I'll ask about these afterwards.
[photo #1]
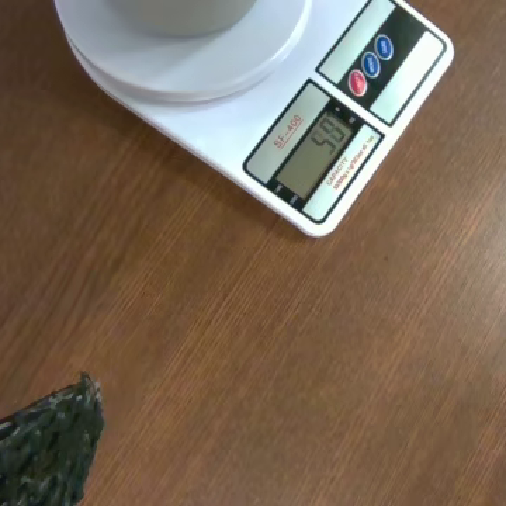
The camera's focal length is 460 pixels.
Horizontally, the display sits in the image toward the right.
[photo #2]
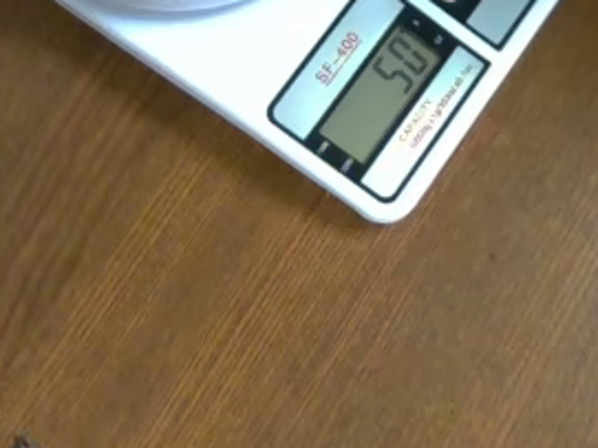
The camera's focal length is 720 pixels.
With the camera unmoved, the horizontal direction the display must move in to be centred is left.
